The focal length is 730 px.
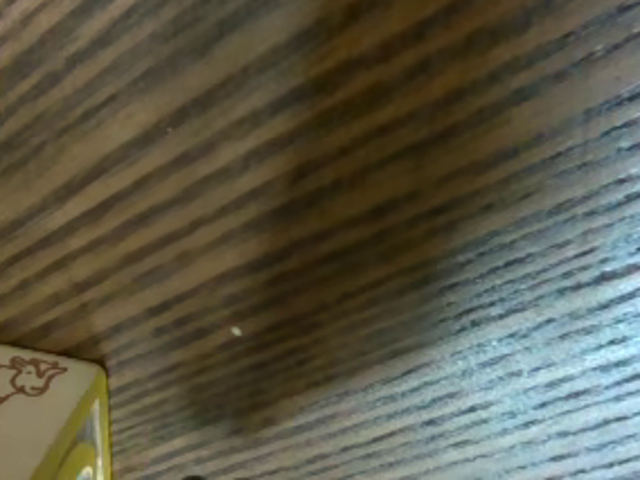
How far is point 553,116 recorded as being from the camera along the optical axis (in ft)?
0.260

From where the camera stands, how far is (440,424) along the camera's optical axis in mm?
99

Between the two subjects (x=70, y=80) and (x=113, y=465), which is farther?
(x=113, y=465)

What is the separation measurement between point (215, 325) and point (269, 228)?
0.054ft

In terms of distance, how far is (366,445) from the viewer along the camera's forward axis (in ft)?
0.334

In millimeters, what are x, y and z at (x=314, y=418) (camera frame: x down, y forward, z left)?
(24, 101, 1)

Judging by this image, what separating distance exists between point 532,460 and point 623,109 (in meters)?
0.047

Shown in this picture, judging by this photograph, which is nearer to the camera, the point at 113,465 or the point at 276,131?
the point at 276,131

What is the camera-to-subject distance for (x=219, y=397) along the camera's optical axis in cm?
10.1

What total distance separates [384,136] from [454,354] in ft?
0.097

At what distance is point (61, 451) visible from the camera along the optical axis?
90mm

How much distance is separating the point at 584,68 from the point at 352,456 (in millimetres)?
58

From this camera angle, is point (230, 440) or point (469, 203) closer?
point (469, 203)

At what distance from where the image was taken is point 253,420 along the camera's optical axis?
4.04 inches

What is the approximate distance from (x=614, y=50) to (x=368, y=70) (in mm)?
24

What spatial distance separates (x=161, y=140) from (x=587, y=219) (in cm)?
4.8

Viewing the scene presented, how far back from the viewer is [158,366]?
100 millimetres

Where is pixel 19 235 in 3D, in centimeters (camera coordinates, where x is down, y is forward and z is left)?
(-0.1, 9.4, 4.0)

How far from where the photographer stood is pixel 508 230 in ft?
0.281

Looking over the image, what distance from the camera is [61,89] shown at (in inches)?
3.30

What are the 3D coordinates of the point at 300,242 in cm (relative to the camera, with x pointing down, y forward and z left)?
(0.0, 8.9, 0.3)
